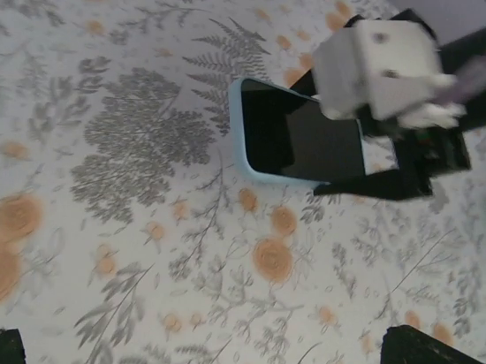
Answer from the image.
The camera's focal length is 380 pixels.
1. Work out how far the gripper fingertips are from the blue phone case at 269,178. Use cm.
19.1 cm
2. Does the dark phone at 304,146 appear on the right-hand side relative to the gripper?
Yes
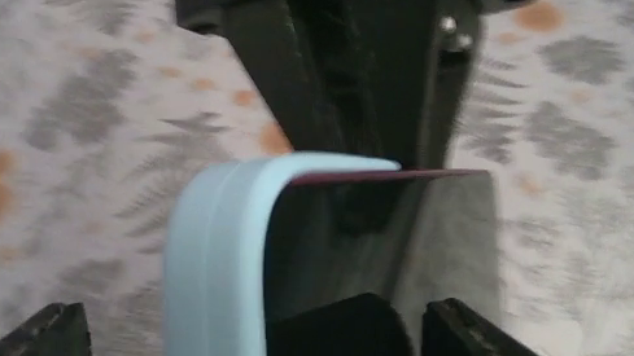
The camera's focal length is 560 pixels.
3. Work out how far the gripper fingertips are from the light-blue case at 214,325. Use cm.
3.6 cm
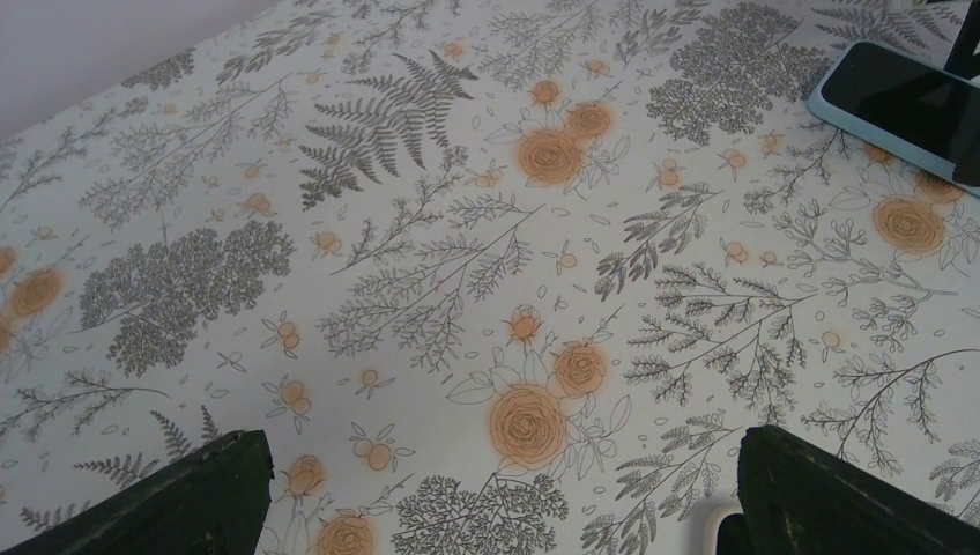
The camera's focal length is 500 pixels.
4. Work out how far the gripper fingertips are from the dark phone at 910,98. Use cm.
38.1 cm
